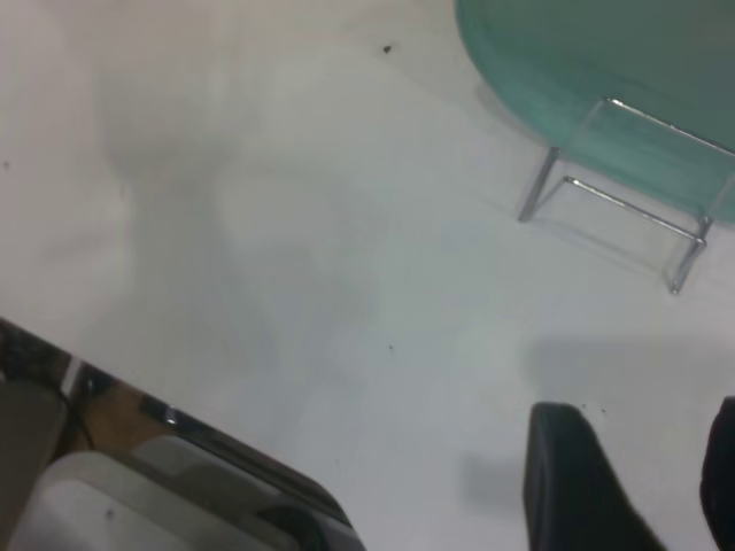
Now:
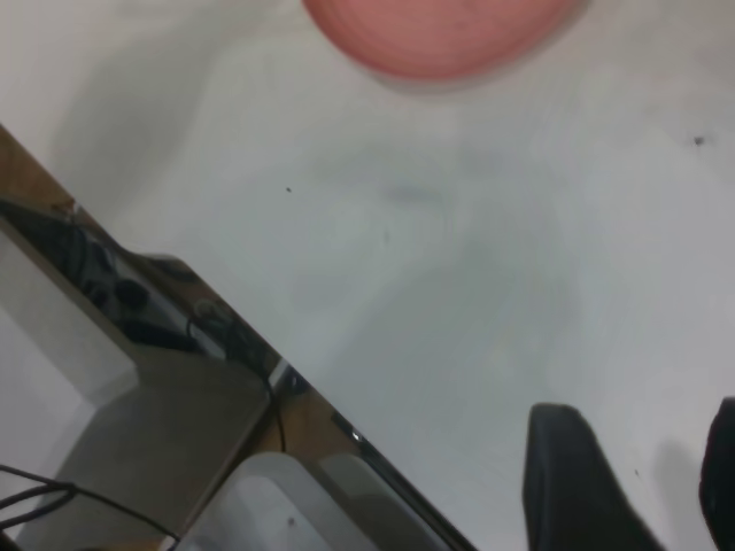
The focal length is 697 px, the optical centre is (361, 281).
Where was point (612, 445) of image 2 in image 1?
[371, 333]
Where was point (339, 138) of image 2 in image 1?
[51, 101]
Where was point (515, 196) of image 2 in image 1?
[241, 129]
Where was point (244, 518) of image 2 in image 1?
[59, 527]
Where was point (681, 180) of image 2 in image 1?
[380, 88]
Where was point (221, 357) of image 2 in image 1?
[1, 379]
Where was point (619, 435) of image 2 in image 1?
[374, 323]
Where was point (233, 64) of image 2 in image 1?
out of view
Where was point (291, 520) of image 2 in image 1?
[109, 512]
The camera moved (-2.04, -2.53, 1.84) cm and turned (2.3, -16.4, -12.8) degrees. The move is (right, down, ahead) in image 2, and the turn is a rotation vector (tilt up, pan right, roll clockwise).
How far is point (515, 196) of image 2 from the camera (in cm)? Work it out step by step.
Match in image 1: (241, 129)
Lens distortion: small
With the camera's turn undone = (241, 129) rotated by (-2.3, 16.4, 12.8) degrees = (474, 158)
Parallax in x = 474 - 515 = -41 px
Pixels from centre = 474 - 361 = 113 px
Depth = (focal length · move right - pixels from centre · move ahead) / parallax = (697 · (-2.04) - 113 · 1.84) / (-41) = (-1421.88 - 207.92) / (-41) = -1629.8 / (-41) = 39.8 cm
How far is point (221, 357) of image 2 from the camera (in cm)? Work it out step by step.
Match in image 1: (1, 379)
Lens distortion: small
With the camera's turn undone = (1, 379) rotated by (-2.3, 16.4, 12.8) degrees = (210, 343)
Parallax in y = 343 - 357 = -14 px
Pixels from centre = 343 - 281 = 62 px
Depth = (focal length · move down - pixels from centre · move ahead) / parallax = (697 · (-2.53) - 62 · 1.84) / (-14) = (-1763.41 - 114.08) / (-14) = -1877.49 / (-14) = 134.1 cm
